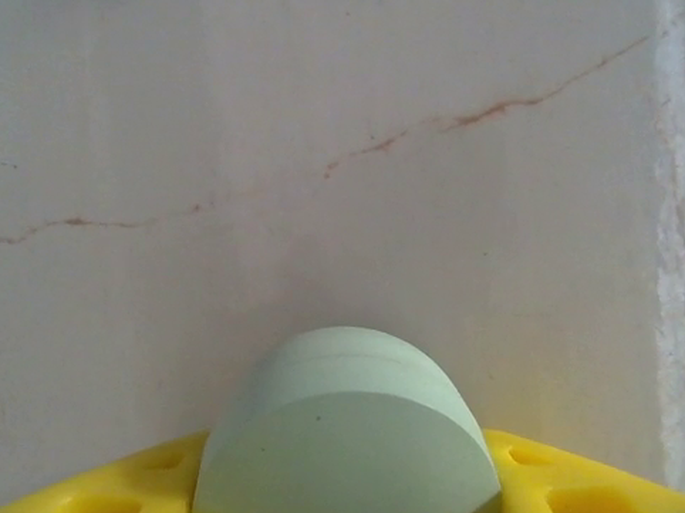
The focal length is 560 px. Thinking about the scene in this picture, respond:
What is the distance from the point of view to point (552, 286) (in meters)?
0.094

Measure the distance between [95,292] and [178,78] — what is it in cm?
4.2

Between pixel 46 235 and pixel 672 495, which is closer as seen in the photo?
pixel 672 495

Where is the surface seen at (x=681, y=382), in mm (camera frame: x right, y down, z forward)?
(57, 21, 93)

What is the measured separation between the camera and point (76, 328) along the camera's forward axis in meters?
0.105

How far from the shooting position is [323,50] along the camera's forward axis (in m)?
0.094

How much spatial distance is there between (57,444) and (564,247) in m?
0.101

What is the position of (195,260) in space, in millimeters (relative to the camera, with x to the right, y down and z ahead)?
(-26, 1, 100)

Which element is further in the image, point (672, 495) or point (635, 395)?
point (635, 395)

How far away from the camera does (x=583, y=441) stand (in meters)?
0.096

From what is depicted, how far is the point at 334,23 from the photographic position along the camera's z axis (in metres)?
0.093

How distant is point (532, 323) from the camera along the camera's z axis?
0.311 feet

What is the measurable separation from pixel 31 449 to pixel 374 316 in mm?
73

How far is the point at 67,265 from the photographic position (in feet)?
0.339

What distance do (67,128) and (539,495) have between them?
0.315 feet

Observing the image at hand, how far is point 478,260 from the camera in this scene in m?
0.095

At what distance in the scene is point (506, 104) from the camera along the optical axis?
91mm

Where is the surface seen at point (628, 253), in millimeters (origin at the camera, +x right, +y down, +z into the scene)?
(47, 0, 92)

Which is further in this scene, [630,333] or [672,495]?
[630,333]

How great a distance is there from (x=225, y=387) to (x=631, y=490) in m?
0.067
